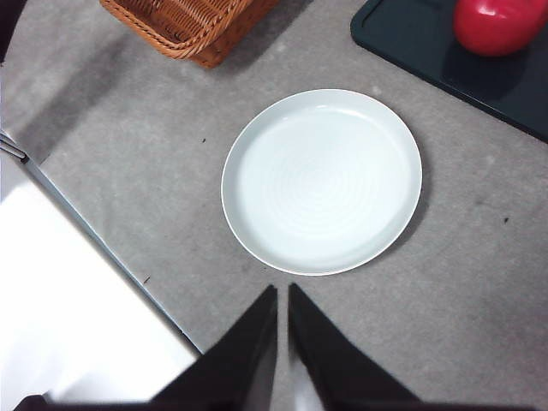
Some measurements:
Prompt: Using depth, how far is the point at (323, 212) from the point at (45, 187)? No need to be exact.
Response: 34 centimeters

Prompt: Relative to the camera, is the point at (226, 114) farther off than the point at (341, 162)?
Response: yes

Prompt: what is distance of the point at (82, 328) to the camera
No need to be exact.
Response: 39 centimeters

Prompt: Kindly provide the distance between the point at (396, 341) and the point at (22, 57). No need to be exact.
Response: 62 centimeters

